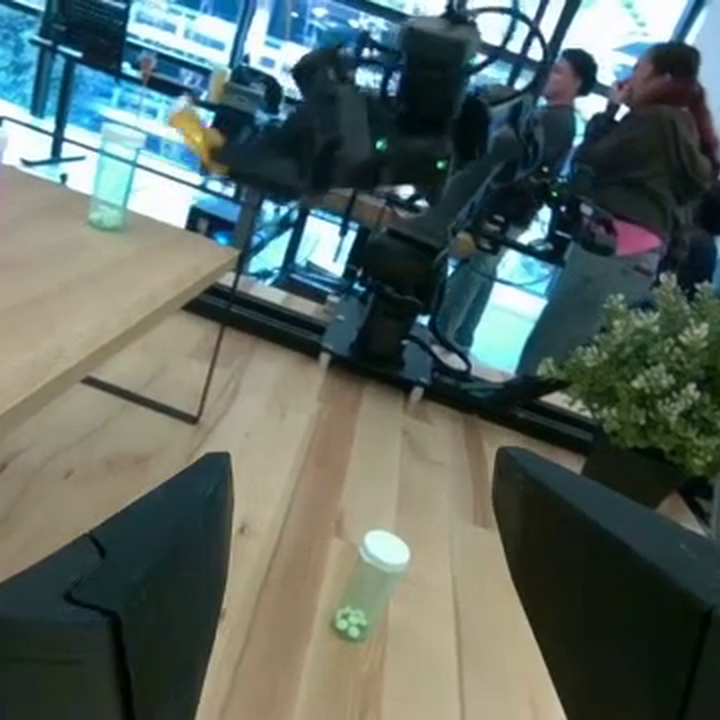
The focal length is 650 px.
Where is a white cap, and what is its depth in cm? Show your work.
Pixel: (387, 553)
Endpoints: (363, 540), (409, 563)
Span in the image = sqrt((409 - 363)^2 + (563 - 540)^2) = 51 px
Physical span: about 2.8 cm
Distance from the camera = focal length * physical span / span in the image = 650 * 2.8 / 51 = 35.7 cm
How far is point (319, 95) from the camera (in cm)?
48.5
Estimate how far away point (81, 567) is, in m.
0.066
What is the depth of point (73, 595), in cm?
6.1
